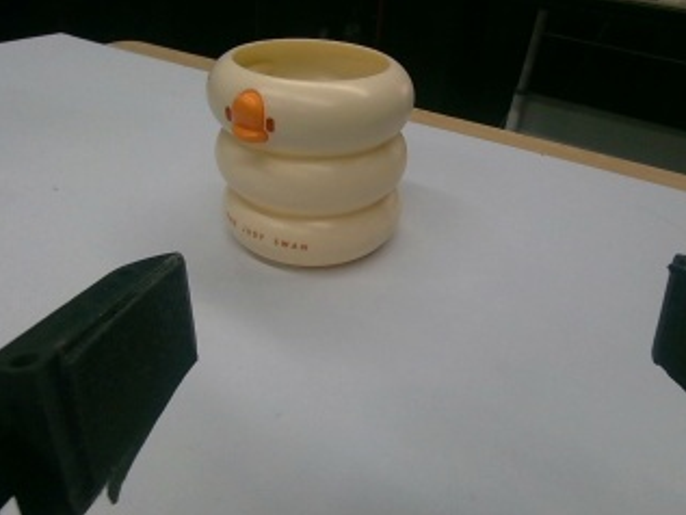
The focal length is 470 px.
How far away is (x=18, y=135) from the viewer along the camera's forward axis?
0.380 meters

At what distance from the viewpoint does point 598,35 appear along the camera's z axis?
141.9cm

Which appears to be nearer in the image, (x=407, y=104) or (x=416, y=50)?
(x=407, y=104)

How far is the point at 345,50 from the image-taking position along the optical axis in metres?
0.262

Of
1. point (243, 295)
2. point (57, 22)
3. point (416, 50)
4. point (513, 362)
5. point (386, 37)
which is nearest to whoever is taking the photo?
point (513, 362)

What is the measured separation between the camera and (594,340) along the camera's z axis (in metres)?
0.223

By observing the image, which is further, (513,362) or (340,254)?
(340,254)

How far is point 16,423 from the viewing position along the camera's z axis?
57mm

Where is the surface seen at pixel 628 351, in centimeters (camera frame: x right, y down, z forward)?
(14.0, 4.6, 21.9)

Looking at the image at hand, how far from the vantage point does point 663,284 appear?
262 millimetres

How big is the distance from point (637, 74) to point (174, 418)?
67.40 inches

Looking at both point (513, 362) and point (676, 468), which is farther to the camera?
point (513, 362)

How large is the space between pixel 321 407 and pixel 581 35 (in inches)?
65.33

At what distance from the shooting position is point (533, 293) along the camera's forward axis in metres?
0.252

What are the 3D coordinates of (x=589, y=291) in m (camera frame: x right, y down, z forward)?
(0.140, 0.019, 0.255)

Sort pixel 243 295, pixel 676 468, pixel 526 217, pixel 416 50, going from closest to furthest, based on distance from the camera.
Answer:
pixel 676 468 → pixel 243 295 → pixel 526 217 → pixel 416 50

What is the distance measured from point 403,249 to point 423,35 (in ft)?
5.367

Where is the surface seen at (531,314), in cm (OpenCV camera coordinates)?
(9.8, 3.0, 23.8)

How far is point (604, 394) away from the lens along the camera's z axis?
19.7cm

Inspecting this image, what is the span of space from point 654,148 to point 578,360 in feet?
5.249

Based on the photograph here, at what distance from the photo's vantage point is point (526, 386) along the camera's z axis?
0.201 metres

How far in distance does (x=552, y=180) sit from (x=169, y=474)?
332 millimetres

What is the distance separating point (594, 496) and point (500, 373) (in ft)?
0.196
